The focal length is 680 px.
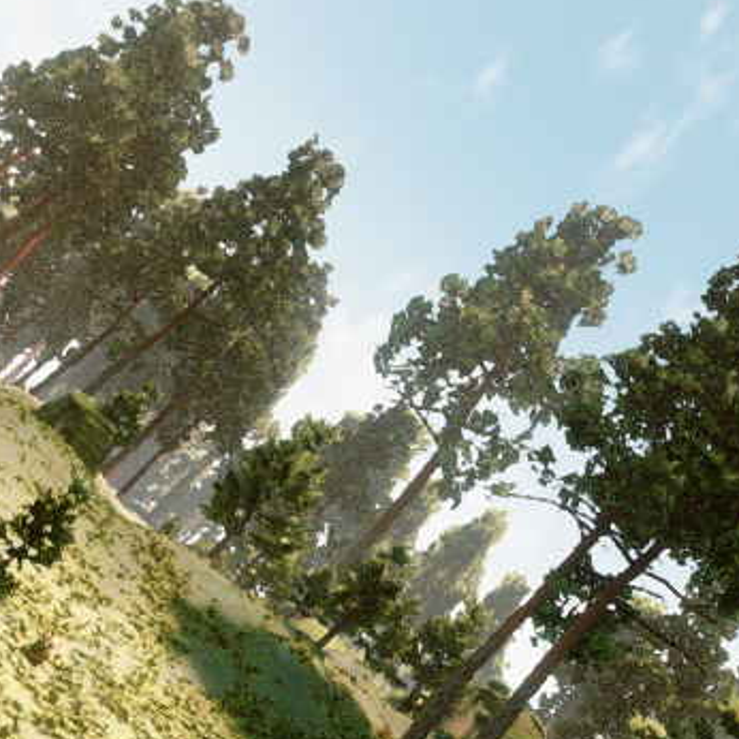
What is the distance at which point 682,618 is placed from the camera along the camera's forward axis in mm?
58809

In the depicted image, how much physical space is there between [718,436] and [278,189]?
39.3 meters

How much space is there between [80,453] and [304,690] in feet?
59.4

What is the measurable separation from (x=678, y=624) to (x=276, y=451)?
40.3 m

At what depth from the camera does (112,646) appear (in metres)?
17.7

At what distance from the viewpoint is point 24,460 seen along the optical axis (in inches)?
1014

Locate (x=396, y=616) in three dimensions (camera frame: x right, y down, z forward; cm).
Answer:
(133, 1491, 4083)

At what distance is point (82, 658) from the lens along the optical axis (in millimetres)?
16076

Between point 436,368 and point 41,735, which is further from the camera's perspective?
point 436,368

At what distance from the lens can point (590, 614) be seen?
23.4m

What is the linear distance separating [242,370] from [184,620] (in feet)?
127

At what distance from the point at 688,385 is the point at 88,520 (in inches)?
859

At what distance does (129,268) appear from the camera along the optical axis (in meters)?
58.3

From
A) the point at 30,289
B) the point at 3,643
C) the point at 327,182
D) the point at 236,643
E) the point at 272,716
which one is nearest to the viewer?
the point at 3,643

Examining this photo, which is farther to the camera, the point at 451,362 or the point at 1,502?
the point at 451,362

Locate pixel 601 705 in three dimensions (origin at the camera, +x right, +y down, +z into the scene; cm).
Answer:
(1641, 2473, 5156)

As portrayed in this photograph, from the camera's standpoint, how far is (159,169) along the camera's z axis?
5642cm

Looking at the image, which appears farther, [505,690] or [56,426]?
[505,690]

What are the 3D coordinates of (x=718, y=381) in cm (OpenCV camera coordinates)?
(1132, 54, 2525)

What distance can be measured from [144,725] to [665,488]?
16.6 metres

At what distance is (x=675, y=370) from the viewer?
26.6 metres

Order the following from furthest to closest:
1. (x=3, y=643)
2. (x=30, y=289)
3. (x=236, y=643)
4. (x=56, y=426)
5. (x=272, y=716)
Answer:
(x=30, y=289), (x=56, y=426), (x=236, y=643), (x=272, y=716), (x=3, y=643)

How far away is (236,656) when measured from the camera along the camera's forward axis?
2232 cm
